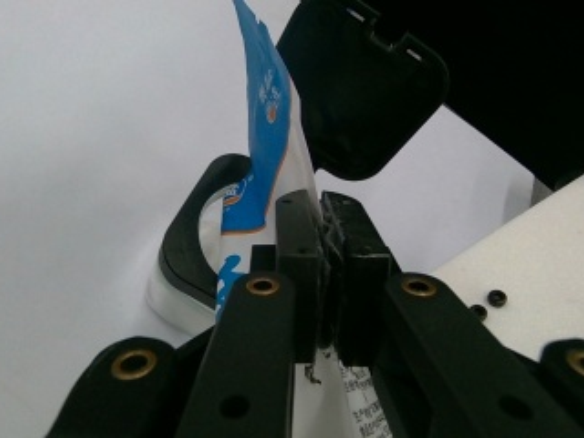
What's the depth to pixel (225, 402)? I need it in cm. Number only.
5.1
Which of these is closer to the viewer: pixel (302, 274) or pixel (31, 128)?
pixel (302, 274)
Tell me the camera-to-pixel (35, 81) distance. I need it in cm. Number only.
25.8
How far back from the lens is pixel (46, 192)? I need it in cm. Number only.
23.1
